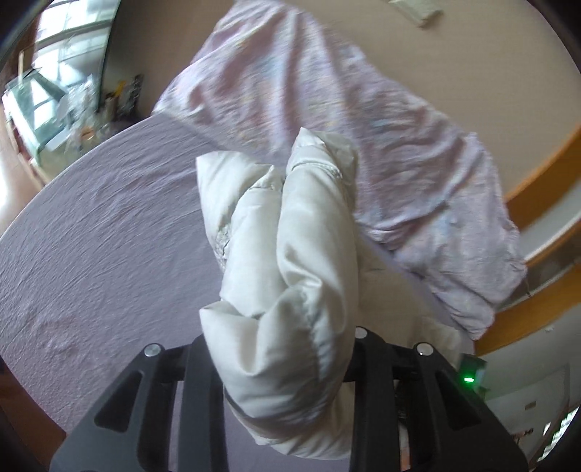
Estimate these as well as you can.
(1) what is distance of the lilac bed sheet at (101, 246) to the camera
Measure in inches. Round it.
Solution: 7
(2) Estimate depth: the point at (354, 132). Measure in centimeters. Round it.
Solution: 33
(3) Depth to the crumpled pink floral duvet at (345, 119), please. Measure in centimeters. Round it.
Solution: 32
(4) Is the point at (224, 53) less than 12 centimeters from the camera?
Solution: no
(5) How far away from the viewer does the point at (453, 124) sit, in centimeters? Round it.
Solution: 32
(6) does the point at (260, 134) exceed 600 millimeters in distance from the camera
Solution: no
